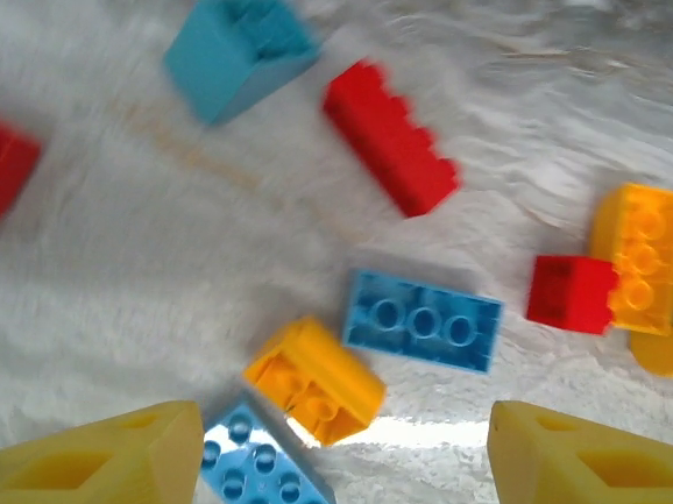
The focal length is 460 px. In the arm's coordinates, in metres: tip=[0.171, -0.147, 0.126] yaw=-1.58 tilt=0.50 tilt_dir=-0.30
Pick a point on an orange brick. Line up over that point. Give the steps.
Orange brick: at (317, 378)
Spot straight below the gripper: (312, 355)
Error right in the image: about 0.001 m
Error up in the image: about -0.008 m
Image right, in the arm's axes = (cos(yaw), sin(yaw)) = (cos(-1.58), sin(-1.58)) = (-0.009, -1.000)
Image up, in the arm's axes = (-sin(yaw), cos(yaw)) = (1.000, -0.009)
Move = error right * image right + error up * image up = 0.001 * (-0.009, -1.000) + (-0.008) * (1.000, -0.009) = (-0.008, -0.001) m
Goal = tip + move = (0.171, -0.147) + (-0.008, -0.001) = (0.163, -0.148) m
Distance to move = sqrt((-0.008)^2 + (-0.001)^2) = 0.008 m
Lined up before the move (within 0.02 m)? 0.008 < 0.02, so yes
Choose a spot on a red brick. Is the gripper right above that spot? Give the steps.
Red brick: at (390, 155)
Spot straight below the gripper: (312, 355)
Error right in the image: about 0.029 m
Error up in the image: about 0.076 m
Image right, in the arm's axes = (cos(yaw), sin(yaw)) = (cos(-1.58), sin(-1.58)) = (-0.009, -1.000)
Image up, in the arm's axes = (-sin(yaw), cos(yaw)) = (1.000, -0.009)
Move = error right * image right + error up * image up = 0.029 * (-0.009, -1.000) + 0.076 * (1.000, -0.009) = (0.076, -0.030) m
Goal = tip + move = (0.171, -0.147) + (0.076, -0.030) = (0.247, -0.177) m
Distance to move = sqrt(0.076^2 + (-0.030)^2) = 0.082 m
Lined up (within 0.02 m)? 0.082 >= 0.02, so no
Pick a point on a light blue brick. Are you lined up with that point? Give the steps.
Light blue brick: at (264, 482)
Spot straight below the gripper: (312, 355)
Error right in the image: about -0.019 m
Error up in the image: about -0.053 m
Image right, in the arm's axes = (cos(yaw), sin(yaw)) = (cos(-1.58), sin(-1.58)) = (-0.009, -1.000)
Image up, in the arm's axes = (-sin(yaw), cos(yaw)) = (1.000, -0.009)
Move = error right * image right + error up * image up = -0.019 * (-0.009, -1.000) + (-0.053) * (1.000, -0.009) = (-0.053, 0.019) m
Goal = tip + move = (0.171, -0.147) + (-0.053, 0.019) = (0.118, -0.128) m
Distance to move = sqrt((-0.053)^2 + 0.019^2) = 0.056 m
Lined up (within 0.02 m)? 0.056 >= 0.02, so no
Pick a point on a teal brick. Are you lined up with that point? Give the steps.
Teal brick: at (241, 55)
Spot straight below the gripper: (312, 355)
Error right in the image: about -0.027 m
Error up in the image: about 0.109 m
Image right, in the arm's axes = (cos(yaw), sin(yaw)) = (cos(-1.58), sin(-1.58)) = (-0.009, -1.000)
Image up, in the arm's axes = (-sin(yaw), cos(yaw)) = (1.000, -0.009)
Move = error right * image right + error up * image up = -0.027 * (-0.009, -1.000) + 0.109 * (1.000, -0.009) = (0.109, 0.026) m
Goal = tip + move = (0.171, -0.147) + (0.109, 0.026) = (0.280, -0.121) m
Distance to move = sqrt(0.109^2 + 0.026^2) = 0.112 m
Lined up (within 0.02 m)? 0.112 >= 0.02, so no
